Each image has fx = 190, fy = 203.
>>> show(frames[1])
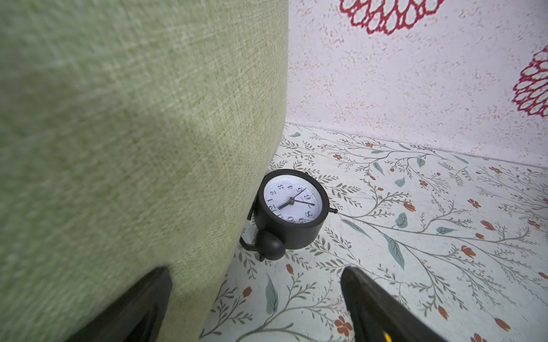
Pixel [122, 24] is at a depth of 47mm.
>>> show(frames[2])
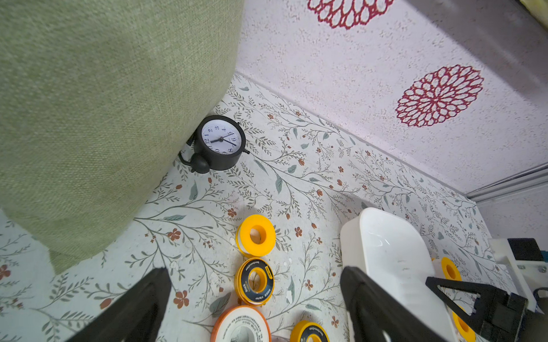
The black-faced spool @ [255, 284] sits 278mm from the camera.
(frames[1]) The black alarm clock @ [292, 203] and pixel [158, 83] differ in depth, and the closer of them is pixel [158, 83].
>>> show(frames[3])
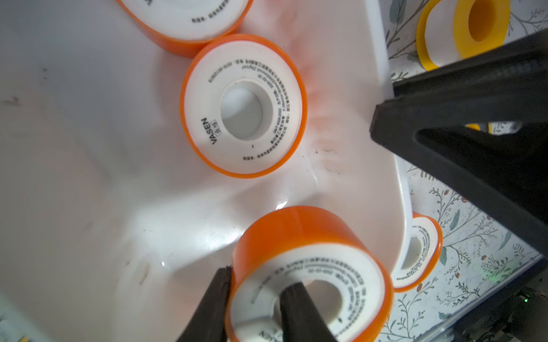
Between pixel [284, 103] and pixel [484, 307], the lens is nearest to pixel [284, 103].
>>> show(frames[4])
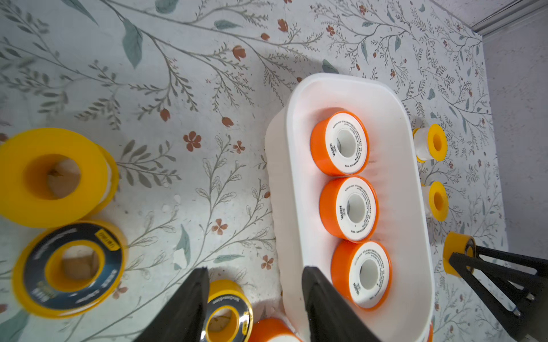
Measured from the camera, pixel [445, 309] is 327mm away.
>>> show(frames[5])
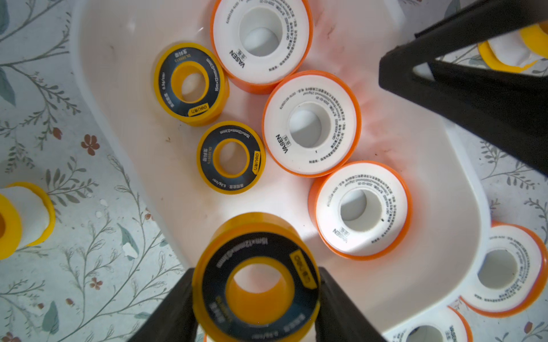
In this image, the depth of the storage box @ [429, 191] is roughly 128mm.
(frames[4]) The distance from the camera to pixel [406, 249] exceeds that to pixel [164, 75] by 49mm.
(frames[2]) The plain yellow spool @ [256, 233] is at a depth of 313mm.
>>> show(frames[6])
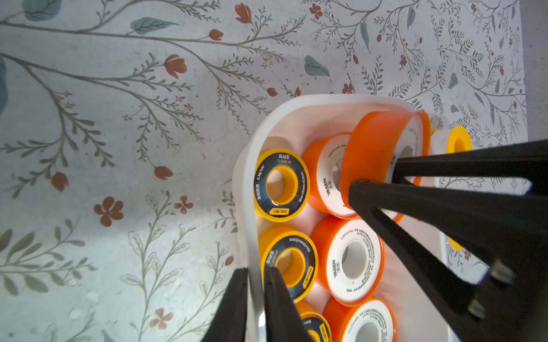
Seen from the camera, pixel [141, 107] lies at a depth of 133mm.
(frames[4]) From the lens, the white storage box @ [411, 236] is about 216mm away.
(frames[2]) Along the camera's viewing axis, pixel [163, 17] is 140mm out.
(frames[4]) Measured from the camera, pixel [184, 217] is 171mm away.
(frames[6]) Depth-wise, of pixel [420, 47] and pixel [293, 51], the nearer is pixel [293, 51].
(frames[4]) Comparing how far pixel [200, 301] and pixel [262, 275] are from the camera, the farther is pixel [262, 275].
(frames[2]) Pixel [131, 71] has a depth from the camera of 133mm.
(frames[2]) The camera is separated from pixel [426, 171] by 671mm.
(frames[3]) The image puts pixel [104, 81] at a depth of 103mm.
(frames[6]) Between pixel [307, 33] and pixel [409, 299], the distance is 255mm.
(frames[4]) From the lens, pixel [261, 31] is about 216mm away.
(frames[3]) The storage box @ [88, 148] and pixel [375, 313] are 163mm apart.
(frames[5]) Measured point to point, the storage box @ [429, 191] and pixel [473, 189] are 24mm apart.
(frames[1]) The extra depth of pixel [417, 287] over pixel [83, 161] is 154mm.
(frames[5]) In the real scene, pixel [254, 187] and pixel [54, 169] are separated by 186mm, point to point.
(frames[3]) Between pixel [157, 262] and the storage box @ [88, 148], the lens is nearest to the storage box @ [88, 148].
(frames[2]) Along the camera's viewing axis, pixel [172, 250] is 258mm out.
